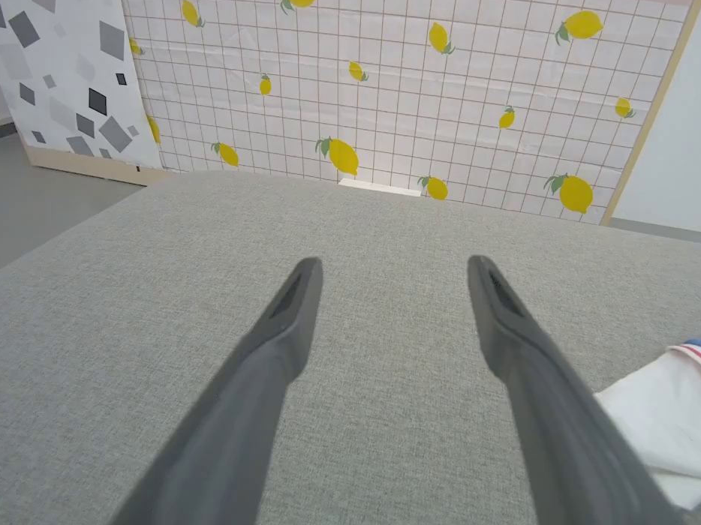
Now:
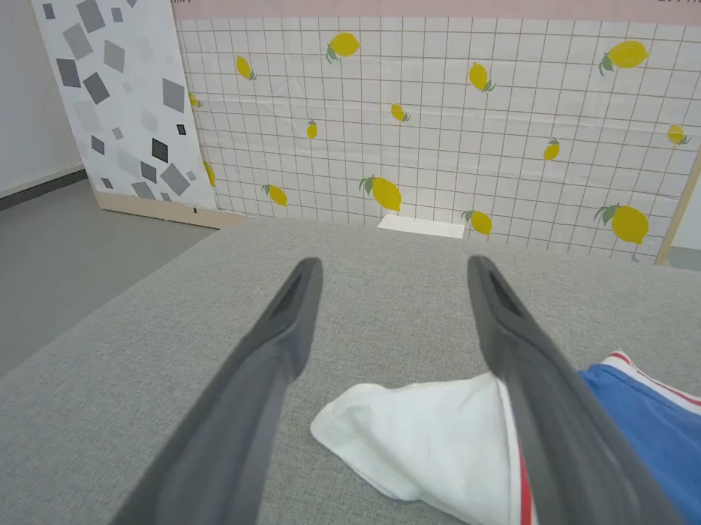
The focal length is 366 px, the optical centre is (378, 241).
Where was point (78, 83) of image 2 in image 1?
[3, 23]
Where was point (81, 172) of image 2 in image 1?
[9, 125]
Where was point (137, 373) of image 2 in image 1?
[61, 317]
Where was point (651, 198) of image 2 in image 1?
[597, 169]
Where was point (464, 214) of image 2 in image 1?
[420, 179]
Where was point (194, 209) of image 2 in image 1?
[136, 167]
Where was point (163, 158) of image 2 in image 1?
[102, 111]
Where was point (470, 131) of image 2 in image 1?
[429, 95]
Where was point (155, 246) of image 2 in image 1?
[94, 206]
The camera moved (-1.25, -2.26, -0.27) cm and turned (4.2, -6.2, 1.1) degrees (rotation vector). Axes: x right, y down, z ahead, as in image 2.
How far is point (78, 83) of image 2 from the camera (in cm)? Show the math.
Match in image 1: (3, 23)
Lens distortion: too large to triangulate
Depth ~ 112.7 cm
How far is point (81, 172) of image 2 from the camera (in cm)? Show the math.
Match in image 1: (9, 125)
Lens distortion: too large to triangulate
Depth ~ 167.0 cm
